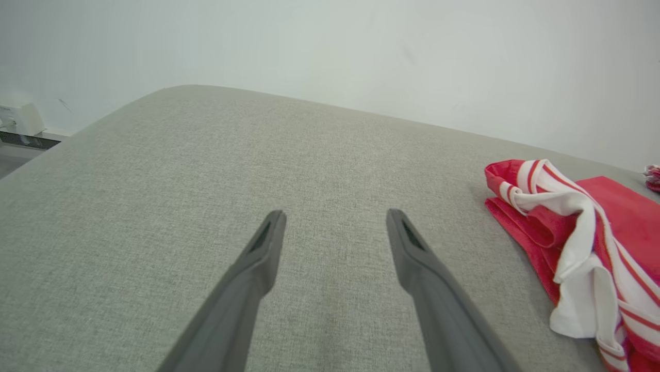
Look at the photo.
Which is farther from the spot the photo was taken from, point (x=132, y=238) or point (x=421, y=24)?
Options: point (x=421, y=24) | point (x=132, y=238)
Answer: point (x=421, y=24)
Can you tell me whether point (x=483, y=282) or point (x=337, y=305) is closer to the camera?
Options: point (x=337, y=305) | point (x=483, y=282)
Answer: point (x=337, y=305)
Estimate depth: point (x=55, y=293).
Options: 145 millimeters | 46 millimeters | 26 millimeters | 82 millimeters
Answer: 145 millimeters
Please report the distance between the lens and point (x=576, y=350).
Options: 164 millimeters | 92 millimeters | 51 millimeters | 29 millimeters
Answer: 164 millimeters
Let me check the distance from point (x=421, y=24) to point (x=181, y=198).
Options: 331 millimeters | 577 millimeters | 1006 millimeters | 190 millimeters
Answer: 577 millimeters
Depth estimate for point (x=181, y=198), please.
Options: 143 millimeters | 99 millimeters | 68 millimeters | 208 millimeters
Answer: 208 millimeters
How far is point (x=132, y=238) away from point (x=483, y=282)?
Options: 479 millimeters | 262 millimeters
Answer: 262 millimeters
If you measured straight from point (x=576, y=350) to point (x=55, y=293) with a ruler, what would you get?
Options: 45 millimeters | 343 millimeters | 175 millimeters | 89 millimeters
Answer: 343 millimeters
